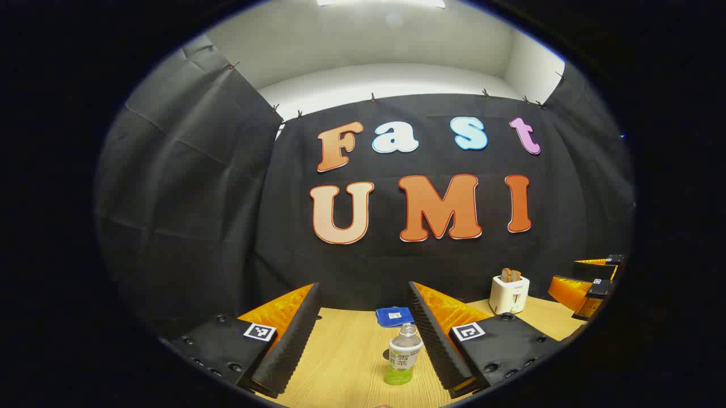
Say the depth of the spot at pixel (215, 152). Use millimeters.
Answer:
583 mm
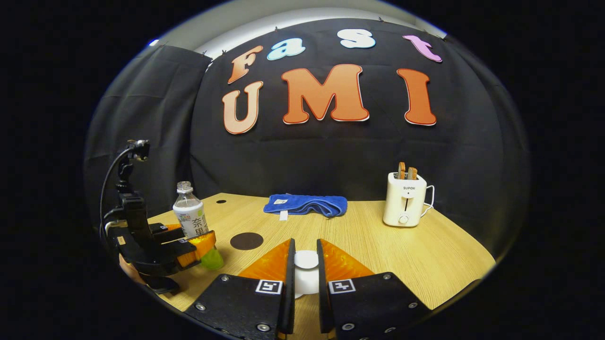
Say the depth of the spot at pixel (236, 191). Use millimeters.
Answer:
791 mm
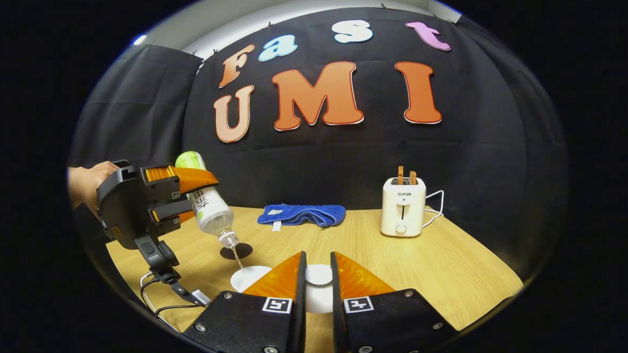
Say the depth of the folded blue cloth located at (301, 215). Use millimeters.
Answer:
576 mm
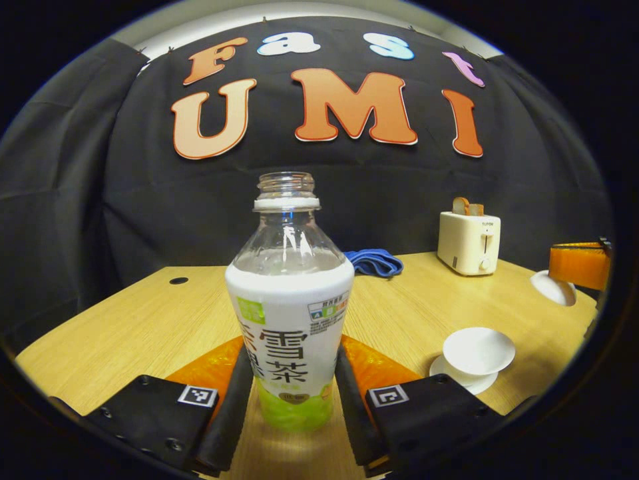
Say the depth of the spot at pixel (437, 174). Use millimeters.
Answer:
562 mm
